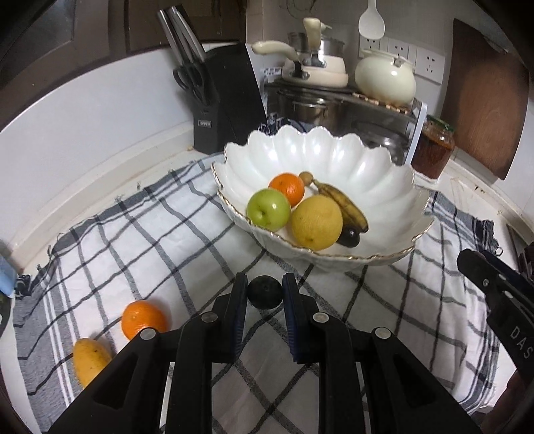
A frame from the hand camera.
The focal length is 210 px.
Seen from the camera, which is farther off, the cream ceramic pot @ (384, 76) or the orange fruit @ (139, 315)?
The cream ceramic pot sits farther back.

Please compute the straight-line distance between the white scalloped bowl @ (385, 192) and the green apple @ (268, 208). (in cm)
It comes to 20.0 cm.

